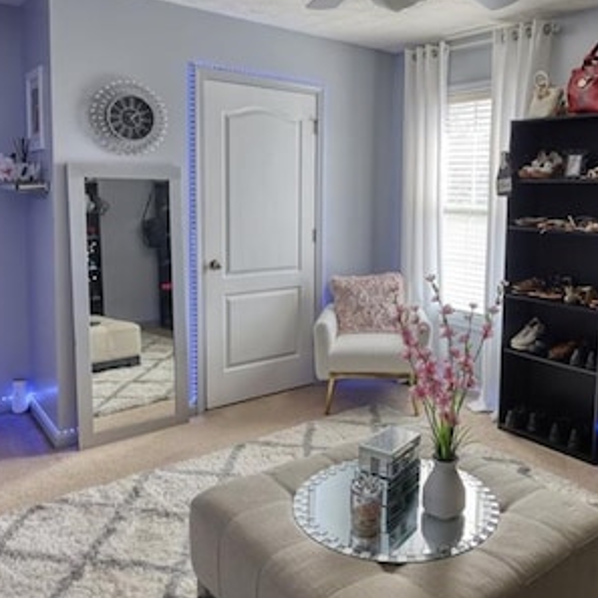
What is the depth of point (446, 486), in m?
1.926
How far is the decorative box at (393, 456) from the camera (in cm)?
199.4
